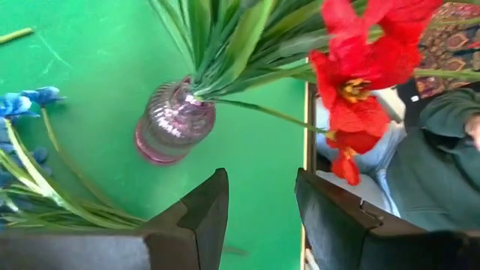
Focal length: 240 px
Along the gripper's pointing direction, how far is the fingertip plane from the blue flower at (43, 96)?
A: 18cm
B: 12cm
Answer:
B
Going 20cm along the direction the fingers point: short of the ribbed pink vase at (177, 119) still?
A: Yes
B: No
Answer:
B
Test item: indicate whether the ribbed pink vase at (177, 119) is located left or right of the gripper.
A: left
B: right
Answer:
A
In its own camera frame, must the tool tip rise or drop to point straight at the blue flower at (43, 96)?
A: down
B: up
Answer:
B
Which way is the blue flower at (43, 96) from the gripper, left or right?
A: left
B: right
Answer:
A
